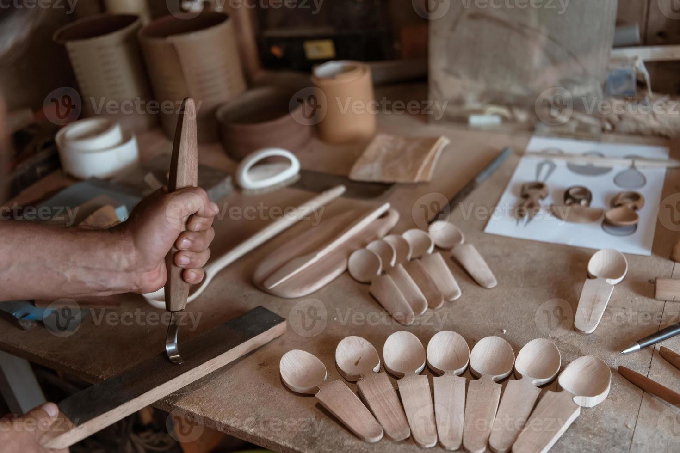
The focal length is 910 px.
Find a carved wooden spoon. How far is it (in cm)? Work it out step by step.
Position in the image: (329, 392)
Edges: (284, 356), (380, 437)
Size in the image = √((380 − 284)² + (437 − 356)²) = 126 px
Actual size ≈ 10.8 cm
Distance = focal length × actual size / size in the image = 910 × 10.8 / 126 = 78.0 cm
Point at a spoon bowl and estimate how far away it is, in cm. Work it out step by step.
Position in the image: (587, 380)
Edges: (568, 364), (606, 397)
Size in the image = √((606 − 568)² + (397 − 364)²) = 50 px
Actual size ≈ 4.2 cm
Distance = focal length × actual size / size in the image = 910 × 4.2 / 50 = 76.4 cm
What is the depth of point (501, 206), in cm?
99.8
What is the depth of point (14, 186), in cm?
113.7
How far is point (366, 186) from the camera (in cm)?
106.8
